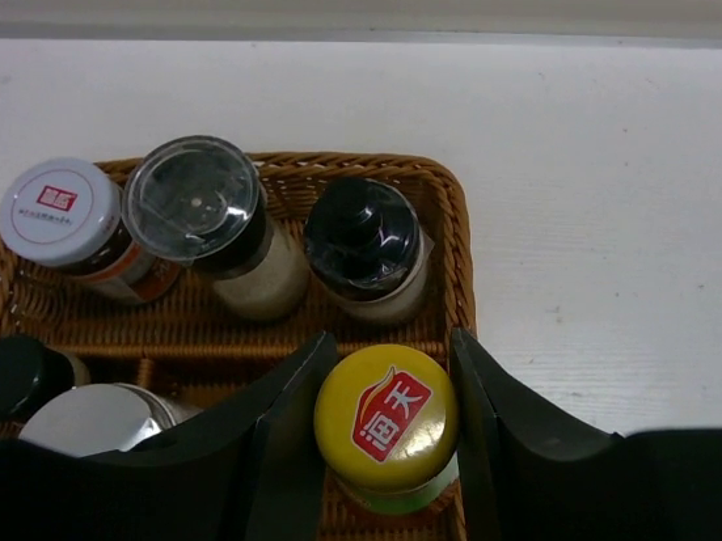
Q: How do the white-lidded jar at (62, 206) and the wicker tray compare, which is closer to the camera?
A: The white-lidded jar.
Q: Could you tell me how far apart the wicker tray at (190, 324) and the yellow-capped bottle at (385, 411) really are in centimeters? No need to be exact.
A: 28 centimetres.
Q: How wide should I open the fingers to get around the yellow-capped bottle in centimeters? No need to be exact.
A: 3 centimetres.
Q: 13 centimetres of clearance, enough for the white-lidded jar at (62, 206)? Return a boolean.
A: True
